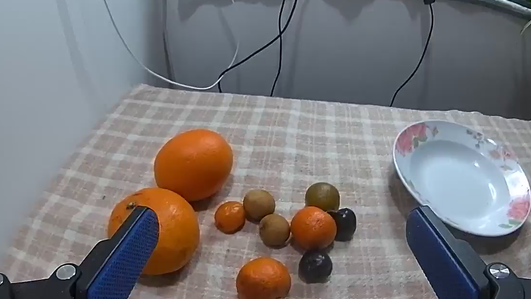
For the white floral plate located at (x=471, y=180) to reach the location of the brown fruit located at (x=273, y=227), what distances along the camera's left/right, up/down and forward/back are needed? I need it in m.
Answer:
0.23 meters left; 0.02 meters down; 0.06 meters back
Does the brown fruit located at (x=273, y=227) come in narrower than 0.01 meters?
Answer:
No
